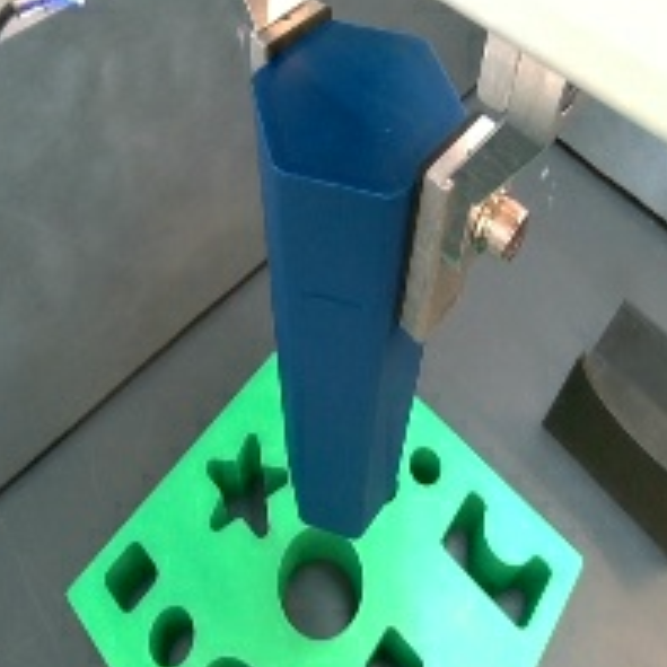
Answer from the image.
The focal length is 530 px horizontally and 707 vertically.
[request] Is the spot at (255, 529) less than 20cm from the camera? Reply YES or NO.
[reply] NO
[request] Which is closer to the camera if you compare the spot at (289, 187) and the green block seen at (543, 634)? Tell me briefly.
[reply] The spot at (289, 187) is closest.
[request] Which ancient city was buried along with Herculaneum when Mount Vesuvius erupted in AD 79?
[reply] Pompeii
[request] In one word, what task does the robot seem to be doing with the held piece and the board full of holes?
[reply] Insertion
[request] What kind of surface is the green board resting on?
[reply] A flat dark grey surface
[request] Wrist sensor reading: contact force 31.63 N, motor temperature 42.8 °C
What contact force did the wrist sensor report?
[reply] The wrist sensor reported a contact force of 31.63 N.
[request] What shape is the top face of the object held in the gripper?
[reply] Its top face is a hexagon.
